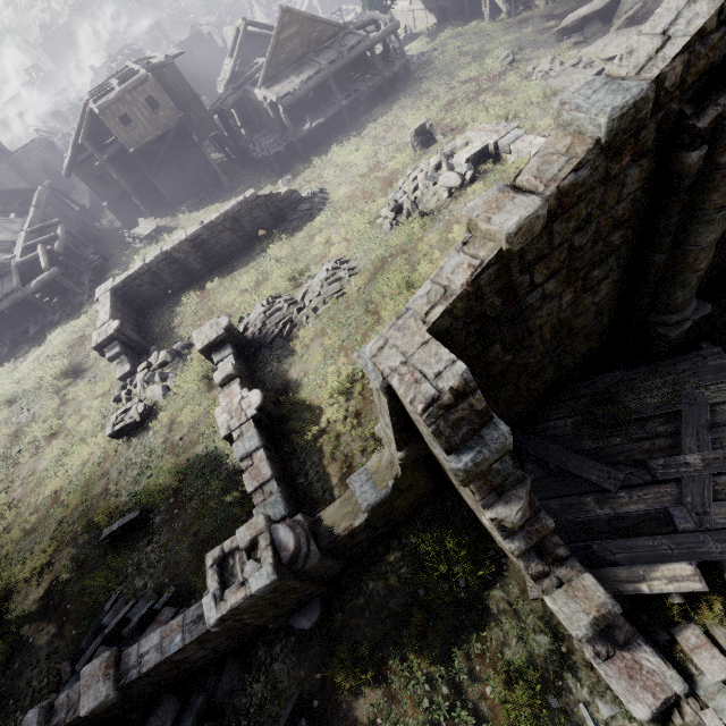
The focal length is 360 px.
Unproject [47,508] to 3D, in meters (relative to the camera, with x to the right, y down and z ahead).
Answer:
(-12.16, 5.61, 13.98)

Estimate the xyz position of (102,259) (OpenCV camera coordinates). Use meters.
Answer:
(-22.28, -8.88, 31.06)

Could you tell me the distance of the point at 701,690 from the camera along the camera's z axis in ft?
15.8

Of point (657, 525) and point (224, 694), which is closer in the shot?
point (657, 525)

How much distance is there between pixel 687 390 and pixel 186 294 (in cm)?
2277

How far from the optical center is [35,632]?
10.4 metres

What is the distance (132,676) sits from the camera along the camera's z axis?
22.0 ft

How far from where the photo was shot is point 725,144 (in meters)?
4.50

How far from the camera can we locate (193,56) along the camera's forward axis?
53.8 metres

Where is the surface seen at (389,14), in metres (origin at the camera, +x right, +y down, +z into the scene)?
(3.17, -41.50, 43.19)

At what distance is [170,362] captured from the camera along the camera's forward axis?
1695 centimetres

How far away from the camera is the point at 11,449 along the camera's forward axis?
16906 millimetres

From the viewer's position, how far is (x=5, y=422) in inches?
721

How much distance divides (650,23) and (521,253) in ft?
9.23

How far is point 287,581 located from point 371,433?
446 centimetres

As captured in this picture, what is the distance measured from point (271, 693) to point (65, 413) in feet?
55.9

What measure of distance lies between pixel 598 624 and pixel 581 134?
21.2 ft

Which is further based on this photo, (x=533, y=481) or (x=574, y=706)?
(x=533, y=481)

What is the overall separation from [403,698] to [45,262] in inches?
1217

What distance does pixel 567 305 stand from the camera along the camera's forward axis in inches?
231

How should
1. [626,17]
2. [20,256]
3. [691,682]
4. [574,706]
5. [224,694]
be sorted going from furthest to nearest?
[20,256], [626,17], [224,694], [574,706], [691,682]

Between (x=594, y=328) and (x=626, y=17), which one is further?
(x=626, y=17)

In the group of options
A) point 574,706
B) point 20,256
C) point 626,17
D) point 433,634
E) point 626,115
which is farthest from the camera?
point 20,256
